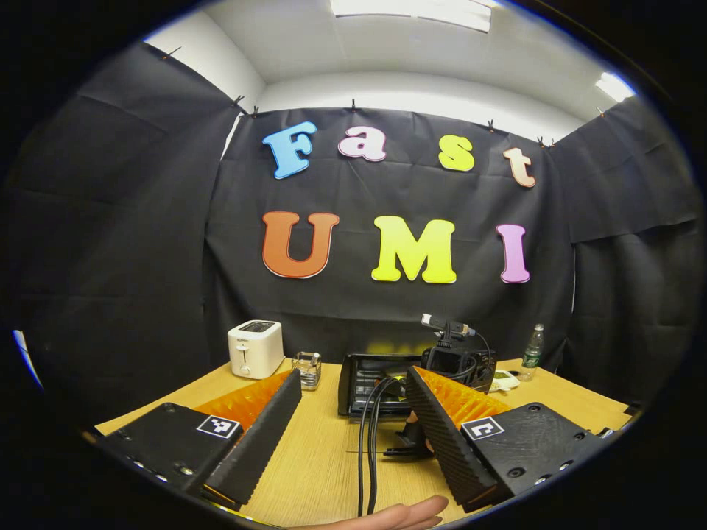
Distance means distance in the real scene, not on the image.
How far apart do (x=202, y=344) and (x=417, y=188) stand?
3.787ft

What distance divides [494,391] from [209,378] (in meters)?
0.76

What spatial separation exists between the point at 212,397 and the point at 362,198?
2.982 ft

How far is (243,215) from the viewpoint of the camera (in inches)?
34.43

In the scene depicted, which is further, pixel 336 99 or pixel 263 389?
pixel 336 99

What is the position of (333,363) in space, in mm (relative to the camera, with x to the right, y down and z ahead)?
(-72, 401, 779)

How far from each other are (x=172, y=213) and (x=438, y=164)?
3.727 feet

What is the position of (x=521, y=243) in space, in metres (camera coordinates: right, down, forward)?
(0.718, -0.111, 0.822)

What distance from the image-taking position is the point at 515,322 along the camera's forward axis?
782 mm

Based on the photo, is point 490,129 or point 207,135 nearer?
point 207,135

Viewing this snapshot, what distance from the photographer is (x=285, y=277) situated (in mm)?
845

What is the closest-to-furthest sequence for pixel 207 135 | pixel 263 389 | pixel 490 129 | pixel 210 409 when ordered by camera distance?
pixel 210 409
pixel 263 389
pixel 207 135
pixel 490 129

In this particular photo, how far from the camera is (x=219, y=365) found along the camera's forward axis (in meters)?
0.78

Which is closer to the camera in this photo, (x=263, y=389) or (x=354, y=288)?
(x=263, y=389)

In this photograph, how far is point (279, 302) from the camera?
827mm

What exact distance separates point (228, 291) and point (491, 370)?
2.964ft

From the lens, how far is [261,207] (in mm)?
887

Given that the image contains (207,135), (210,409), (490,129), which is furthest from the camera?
(490,129)

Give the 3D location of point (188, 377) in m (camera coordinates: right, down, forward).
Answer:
(-0.650, 0.489, 0.645)

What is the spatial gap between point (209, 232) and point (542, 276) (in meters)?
1.45

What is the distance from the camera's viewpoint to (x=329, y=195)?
0.91 m

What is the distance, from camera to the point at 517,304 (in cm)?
79.5

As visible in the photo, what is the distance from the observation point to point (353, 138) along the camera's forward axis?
0.96 meters
